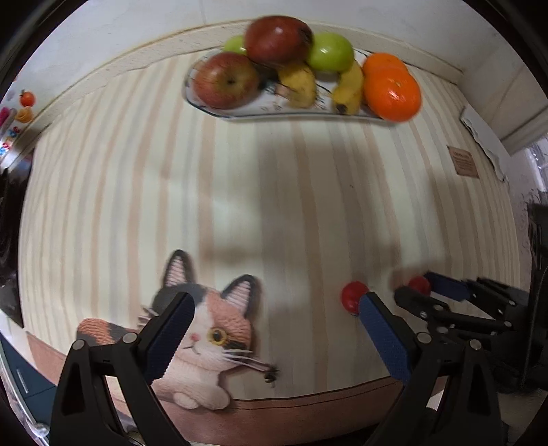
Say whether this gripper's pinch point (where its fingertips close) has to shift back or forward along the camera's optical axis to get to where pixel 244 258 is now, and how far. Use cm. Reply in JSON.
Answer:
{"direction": "forward", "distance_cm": 4.7}

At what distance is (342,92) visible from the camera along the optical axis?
15.8 cm

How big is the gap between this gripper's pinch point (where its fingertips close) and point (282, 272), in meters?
0.047

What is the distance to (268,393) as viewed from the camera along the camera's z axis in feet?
0.507

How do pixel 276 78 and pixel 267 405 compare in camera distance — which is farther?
pixel 276 78

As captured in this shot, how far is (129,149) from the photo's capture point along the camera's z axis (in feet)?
0.639

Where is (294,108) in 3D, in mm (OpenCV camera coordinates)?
(20, -131, 194)

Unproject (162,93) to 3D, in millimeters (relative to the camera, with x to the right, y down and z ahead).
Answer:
(-156, -191, 213)

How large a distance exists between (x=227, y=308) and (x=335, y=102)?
0.208 m

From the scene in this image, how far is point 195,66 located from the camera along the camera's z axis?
7.47 inches

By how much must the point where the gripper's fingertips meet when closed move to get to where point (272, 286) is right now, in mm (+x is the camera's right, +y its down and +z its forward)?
(-3, 11, 44)

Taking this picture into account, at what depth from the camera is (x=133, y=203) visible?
18.3 centimetres

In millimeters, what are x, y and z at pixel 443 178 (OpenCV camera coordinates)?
(220, -70, 204)

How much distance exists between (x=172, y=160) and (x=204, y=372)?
212 millimetres

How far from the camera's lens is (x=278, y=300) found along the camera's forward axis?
0.565 ft

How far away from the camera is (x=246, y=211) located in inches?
7.29

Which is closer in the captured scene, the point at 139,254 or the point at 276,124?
the point at 139,254

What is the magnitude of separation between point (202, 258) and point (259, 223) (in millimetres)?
59

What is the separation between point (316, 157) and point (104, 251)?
0.813ft

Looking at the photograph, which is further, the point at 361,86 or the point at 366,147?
the point at 366,147

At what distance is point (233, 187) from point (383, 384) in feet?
0.837

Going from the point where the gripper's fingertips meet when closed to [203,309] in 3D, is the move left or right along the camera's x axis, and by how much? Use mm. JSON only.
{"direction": "left", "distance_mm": 63}

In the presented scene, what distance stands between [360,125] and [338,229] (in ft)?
0.436

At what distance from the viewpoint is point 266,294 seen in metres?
0.173

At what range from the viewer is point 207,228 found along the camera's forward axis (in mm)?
181
